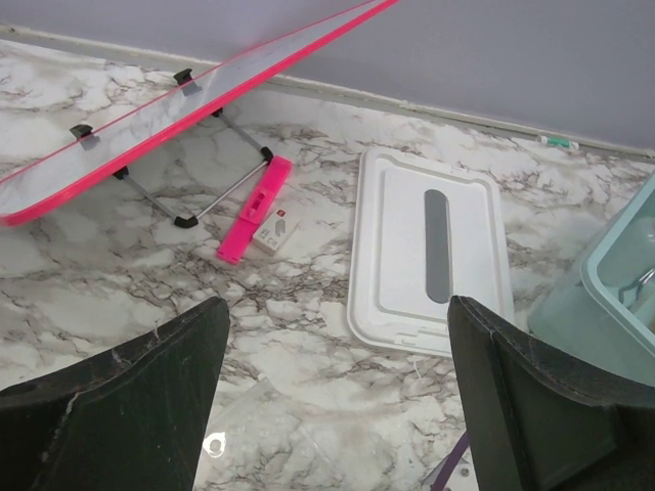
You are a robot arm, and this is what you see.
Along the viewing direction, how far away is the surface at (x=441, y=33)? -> It's about 24.2 in away.
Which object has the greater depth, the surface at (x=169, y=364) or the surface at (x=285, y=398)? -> Farther: the surface at (x=285, y=398)
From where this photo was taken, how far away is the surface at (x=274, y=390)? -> The camera is 17.4 in from the surface at (x=274, y=390).
